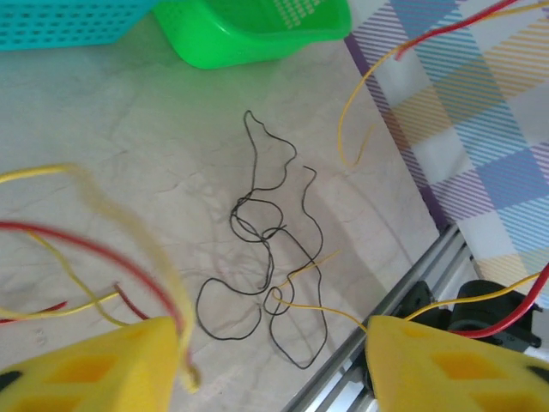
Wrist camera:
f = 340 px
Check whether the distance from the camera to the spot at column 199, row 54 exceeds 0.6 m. No
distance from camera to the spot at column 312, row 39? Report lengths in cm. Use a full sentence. The z-distance from the camera to the spot at column 312, row 39 is 37.6 cm.
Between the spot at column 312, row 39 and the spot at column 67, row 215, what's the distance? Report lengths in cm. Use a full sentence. The straight-line distance between the spot at column 312, row 39 and the spot at column 67, row 215 is 30.5 cm.
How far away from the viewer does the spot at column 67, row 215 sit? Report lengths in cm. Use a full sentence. The spot at column 67, row 215 has a depth from the camera of 25.7 cm.
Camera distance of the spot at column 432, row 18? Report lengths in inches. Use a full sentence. The spot at column 432, row 18 lies at roughly 22.9 in from the camera.
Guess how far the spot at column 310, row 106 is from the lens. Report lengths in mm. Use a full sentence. The spot at column 310, row 106 appears at a camera distance of 492 mm.
